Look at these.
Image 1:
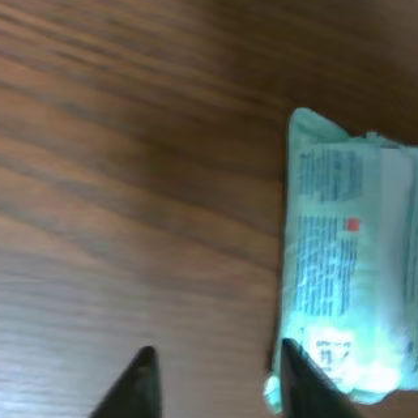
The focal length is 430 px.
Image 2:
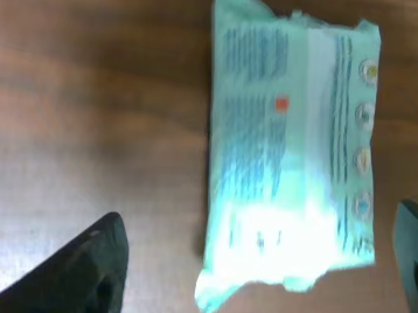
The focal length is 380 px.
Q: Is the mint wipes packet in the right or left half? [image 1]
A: Right.
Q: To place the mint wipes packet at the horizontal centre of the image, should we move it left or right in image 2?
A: Left.
